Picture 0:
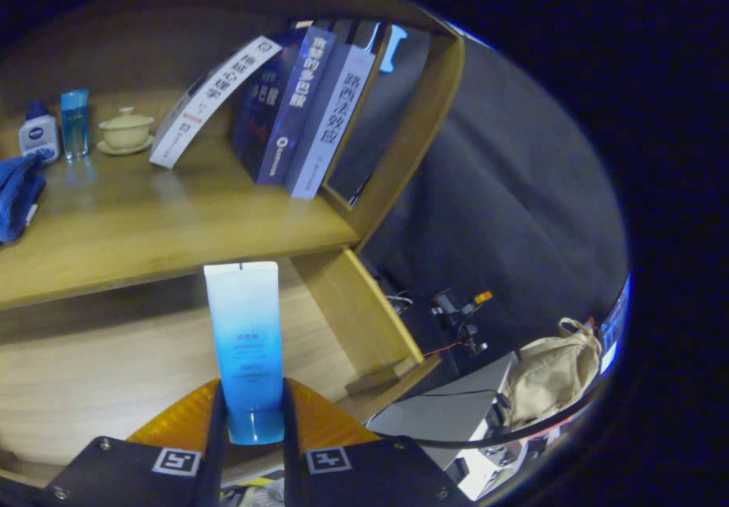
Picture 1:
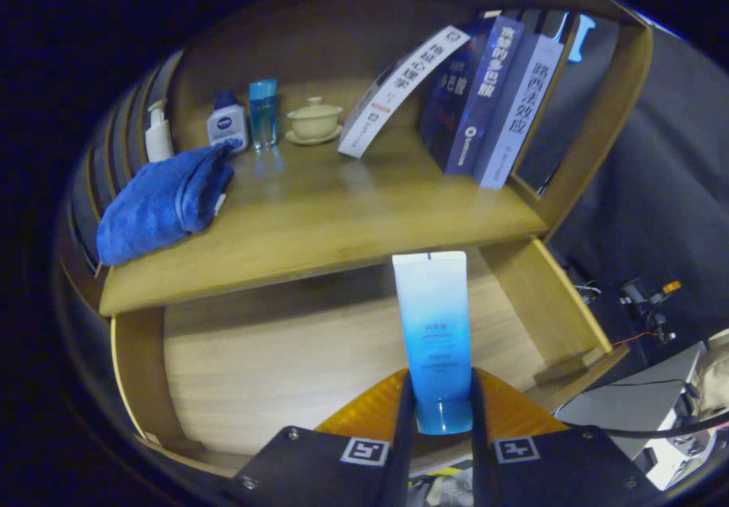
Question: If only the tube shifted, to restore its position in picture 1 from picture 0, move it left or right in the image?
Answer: right

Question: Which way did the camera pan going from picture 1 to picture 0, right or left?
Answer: right

